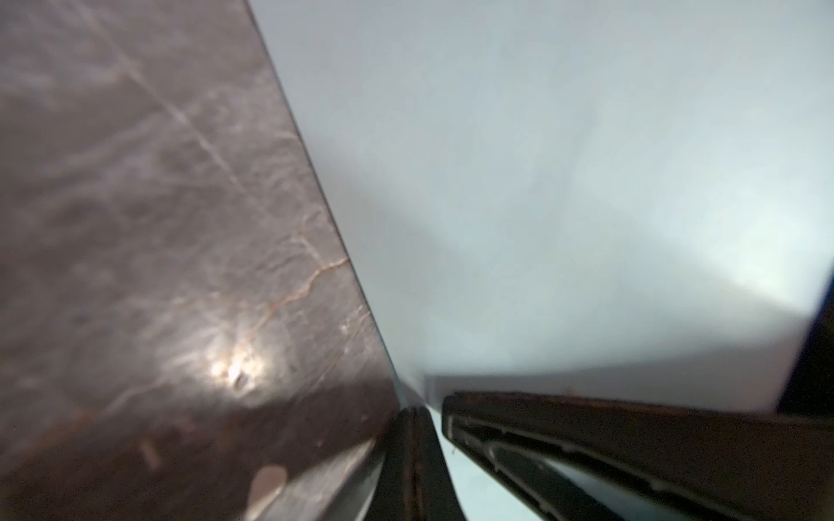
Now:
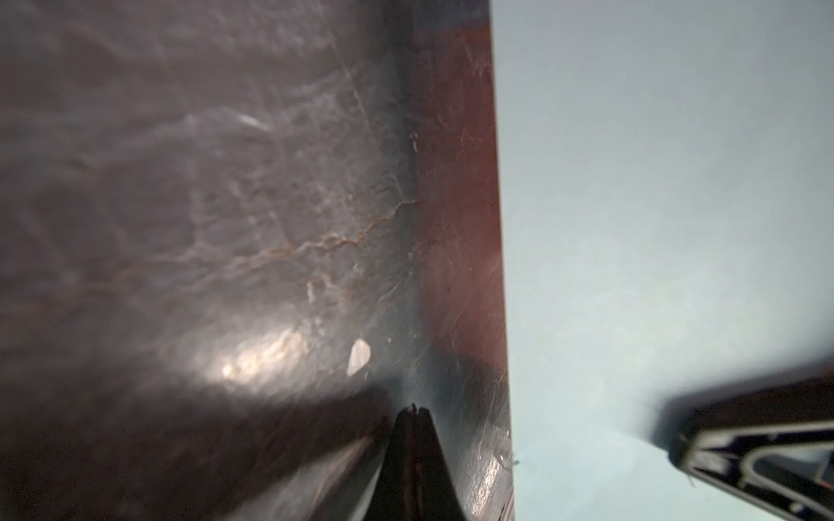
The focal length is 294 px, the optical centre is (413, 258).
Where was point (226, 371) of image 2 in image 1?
out of view
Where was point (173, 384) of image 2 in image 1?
out of view
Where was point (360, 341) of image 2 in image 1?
[265, 468]
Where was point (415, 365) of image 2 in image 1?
[367, 450]
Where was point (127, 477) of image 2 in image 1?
out of view
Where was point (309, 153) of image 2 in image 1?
[105, 260]
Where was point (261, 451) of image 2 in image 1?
out of view
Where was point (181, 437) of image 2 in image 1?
out of view
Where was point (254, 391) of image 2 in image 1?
out of view
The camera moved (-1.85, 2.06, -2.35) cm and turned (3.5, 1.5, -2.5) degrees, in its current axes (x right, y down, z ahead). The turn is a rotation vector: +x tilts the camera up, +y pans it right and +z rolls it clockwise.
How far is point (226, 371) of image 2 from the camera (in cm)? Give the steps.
Same point in image 1: out of view, so can't triangulate
Depth by eye ~ 5.0 cm
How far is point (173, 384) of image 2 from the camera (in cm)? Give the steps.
Same point in image 1: out of view, so can't triangulate
Depth by eye ~ 4.4 cm
